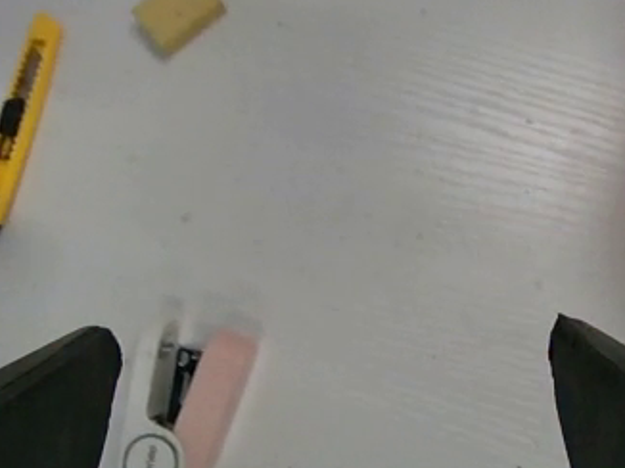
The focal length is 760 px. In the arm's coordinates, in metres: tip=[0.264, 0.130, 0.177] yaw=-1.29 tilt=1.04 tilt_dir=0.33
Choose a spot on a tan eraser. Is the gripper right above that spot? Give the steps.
Tan eraser: pixel (186, 4)
Spot straight below the gripper: (382, 353)
Error right in the picture ≈ -0.076 m
Error up in the picture ≈ 0.143 m
Picture right, in the arm's axes = (cos(yaw), sin(yaw)) = (cos(-1.29), sin(-1.29)) = (0.277, -0.961)
Picture up, in the arm's axes = (-sin(yaw), cos(yaw)) = (0.961, 0.277)
Move = error right × picture right + error up × picture up = -0.076 × (0.277, -0.961) + 0.143 × (0.961, 0.277) = (0.116, 0.113) m
New position = tip + move = (0.264, 0.130) + (0.116, 0.113) = (0.380, 0.243) m
Distance to move = √(0.116² + 0.113²) = 0.162 m
Lined up (within 0.02 m)? 0.162 ≥ 0.02, so no
